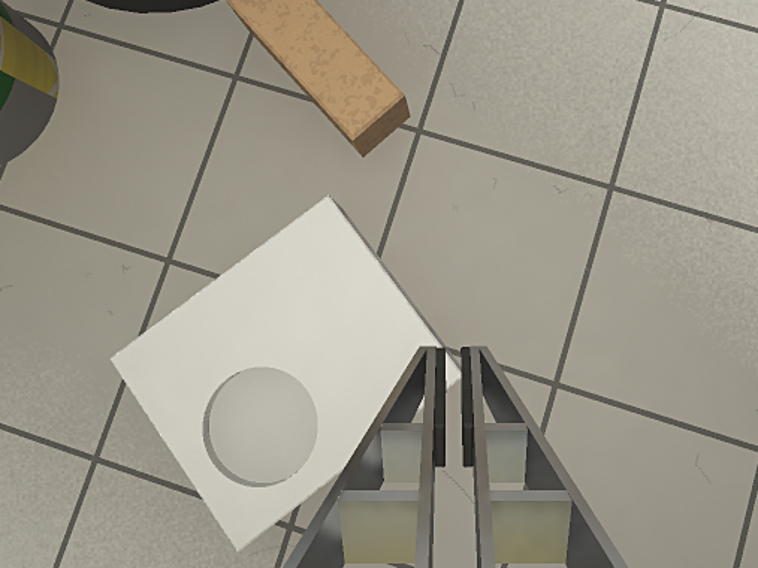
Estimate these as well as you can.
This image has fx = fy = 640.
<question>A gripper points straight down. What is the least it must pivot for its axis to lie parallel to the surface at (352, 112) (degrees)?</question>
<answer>90</answer>
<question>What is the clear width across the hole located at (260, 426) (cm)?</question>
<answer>2.7</answer>
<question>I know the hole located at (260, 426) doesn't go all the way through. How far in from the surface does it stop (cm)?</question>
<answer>0.4</answer>
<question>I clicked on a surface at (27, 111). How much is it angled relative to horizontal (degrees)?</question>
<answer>86</answer>
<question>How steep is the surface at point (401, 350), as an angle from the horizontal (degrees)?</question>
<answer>0</answer>
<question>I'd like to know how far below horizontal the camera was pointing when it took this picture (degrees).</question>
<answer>82</answer>
